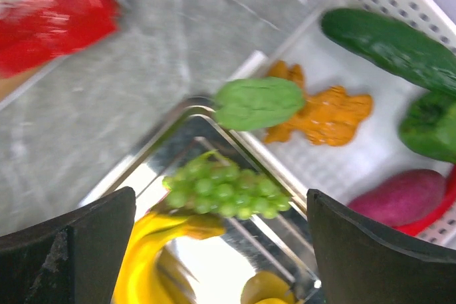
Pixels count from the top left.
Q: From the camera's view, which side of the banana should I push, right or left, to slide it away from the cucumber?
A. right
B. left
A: A. right
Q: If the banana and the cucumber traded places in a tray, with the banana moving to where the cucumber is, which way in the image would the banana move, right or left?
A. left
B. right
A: B. right
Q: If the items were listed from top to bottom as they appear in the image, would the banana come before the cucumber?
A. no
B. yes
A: A. no
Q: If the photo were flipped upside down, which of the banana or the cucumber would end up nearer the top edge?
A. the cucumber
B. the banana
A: B. the banana
